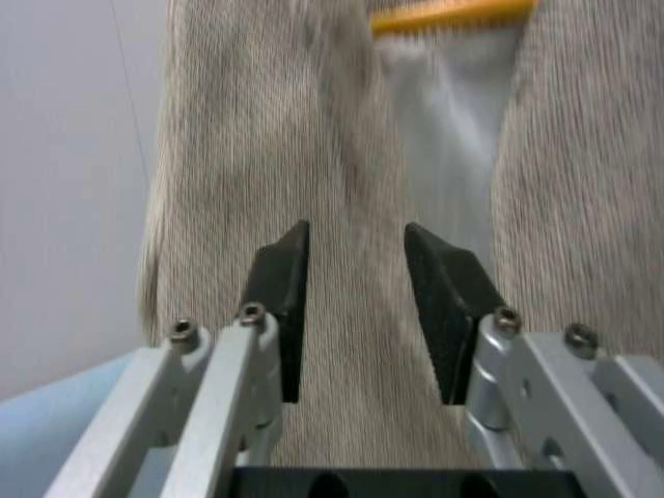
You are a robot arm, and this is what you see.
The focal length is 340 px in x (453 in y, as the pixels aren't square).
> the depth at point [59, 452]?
~17.6 in
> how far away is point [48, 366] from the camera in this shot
~21.1 in
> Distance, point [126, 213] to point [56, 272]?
~4.8 in
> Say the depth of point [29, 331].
~20.4 in
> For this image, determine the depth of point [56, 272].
~21.2 in
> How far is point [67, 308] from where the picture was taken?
~21.3 in
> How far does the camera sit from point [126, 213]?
~22.8 in
